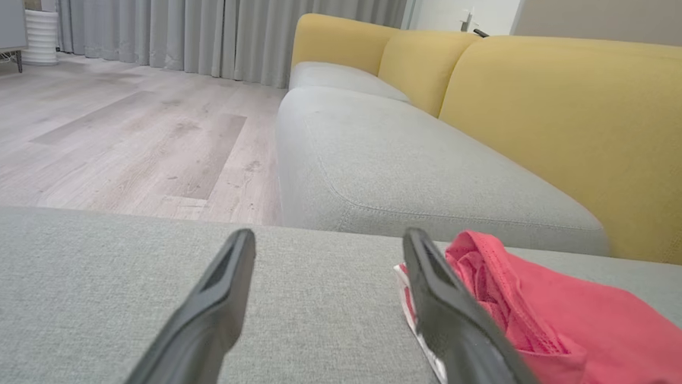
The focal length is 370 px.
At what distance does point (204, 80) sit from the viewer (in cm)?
310.9

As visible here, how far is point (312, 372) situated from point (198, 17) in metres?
3.60

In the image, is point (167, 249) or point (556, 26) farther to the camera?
point (556, 26)

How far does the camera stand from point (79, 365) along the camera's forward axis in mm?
180

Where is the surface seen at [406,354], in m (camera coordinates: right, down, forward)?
(0.041, 0.102, 0.229)

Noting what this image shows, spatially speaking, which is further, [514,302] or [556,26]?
[556,26]

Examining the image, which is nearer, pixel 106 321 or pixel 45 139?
pixel 106 321

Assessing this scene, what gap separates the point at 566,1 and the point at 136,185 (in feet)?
5.46

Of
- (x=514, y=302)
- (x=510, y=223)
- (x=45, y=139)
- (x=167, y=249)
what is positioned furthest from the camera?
(x=45, y=139)

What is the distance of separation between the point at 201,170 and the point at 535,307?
132.5cm

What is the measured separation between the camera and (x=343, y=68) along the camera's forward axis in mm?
2411

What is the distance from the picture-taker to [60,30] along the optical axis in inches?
119.74

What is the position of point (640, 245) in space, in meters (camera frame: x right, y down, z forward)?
(0.543, 0.097, 0.675)

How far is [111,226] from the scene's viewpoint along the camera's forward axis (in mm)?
326

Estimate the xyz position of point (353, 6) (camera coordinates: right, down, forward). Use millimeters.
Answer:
(103, -1637, 3347)

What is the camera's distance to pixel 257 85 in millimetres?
3293

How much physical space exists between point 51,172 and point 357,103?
1.00m

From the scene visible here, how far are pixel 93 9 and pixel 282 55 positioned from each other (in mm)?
1612

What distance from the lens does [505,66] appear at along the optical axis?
120.8 cm

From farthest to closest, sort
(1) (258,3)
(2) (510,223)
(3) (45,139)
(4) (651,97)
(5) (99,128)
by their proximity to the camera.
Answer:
(1) (258,3), (5) (99,128), (3) (45,139), (4) (651,97), (2) (510,223)

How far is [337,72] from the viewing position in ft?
7.24

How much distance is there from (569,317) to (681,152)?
629mm

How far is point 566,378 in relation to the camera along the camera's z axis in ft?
0.54
